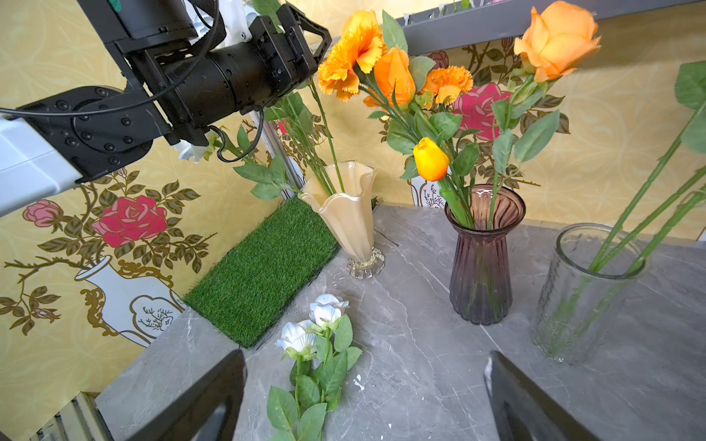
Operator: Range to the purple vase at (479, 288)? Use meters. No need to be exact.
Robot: Approximately 0.37 meters.
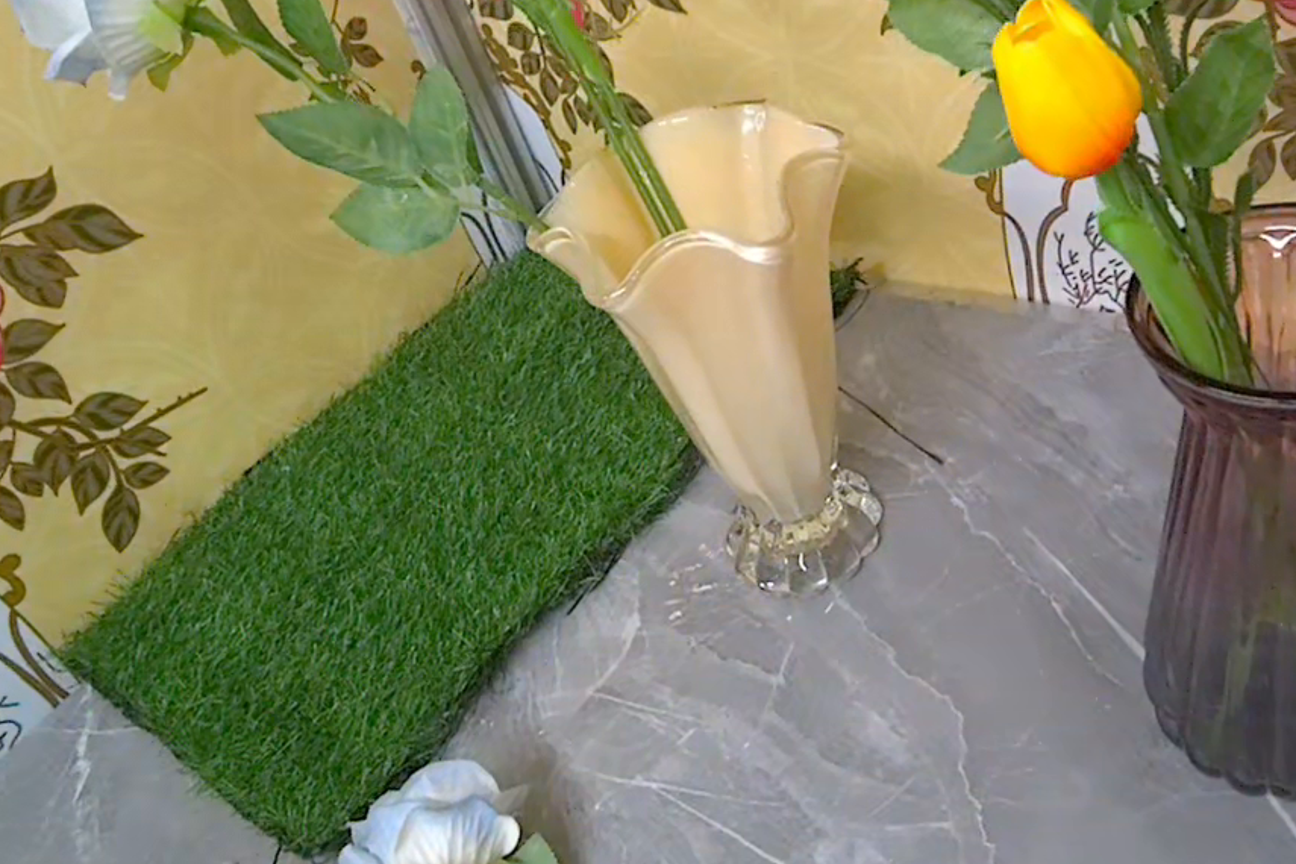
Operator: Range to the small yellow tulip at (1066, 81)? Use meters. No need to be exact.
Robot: Approximately 0.26 meters.
